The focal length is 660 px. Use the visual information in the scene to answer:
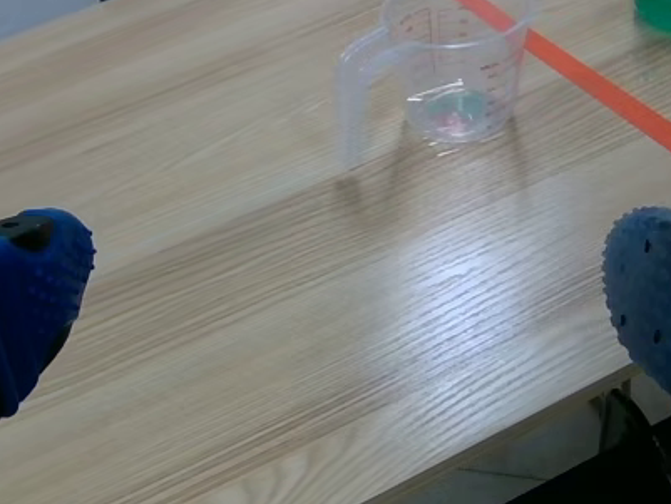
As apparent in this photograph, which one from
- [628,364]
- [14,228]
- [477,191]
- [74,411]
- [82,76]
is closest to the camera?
[14,228]

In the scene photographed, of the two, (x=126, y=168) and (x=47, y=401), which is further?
(x=126, y=168)

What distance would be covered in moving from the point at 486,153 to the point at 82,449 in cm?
29.7

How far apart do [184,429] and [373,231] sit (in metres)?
0.157

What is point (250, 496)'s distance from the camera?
1.007 ft

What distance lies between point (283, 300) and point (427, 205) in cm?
10.8

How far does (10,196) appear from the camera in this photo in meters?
0.476

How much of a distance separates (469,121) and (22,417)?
0.317 m

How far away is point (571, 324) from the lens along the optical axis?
13.43 inches

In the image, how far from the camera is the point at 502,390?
1.060 ft

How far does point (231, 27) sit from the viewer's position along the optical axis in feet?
1.933

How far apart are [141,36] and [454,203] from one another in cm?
37.0

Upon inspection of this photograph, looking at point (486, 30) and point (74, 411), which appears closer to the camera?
point (74, 411)

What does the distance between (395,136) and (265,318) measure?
16.6 cm

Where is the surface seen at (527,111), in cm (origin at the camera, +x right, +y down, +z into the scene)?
(13.1, -9.6, 45.1)

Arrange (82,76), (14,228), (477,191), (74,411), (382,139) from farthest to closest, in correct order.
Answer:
(82,76), (382,139), (477,191), (74,411), (14,228)

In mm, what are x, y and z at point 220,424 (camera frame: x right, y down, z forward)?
(-58, 86, 332)

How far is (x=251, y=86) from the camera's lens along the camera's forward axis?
523mm

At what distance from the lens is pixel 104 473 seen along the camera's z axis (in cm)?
32.4

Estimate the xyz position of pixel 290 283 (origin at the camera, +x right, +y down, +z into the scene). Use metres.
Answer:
(-0.027, 0.018, 0.385)

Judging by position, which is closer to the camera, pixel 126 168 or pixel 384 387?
pixel 384 387

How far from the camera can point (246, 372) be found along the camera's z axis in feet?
1.148

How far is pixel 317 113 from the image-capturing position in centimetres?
48.6
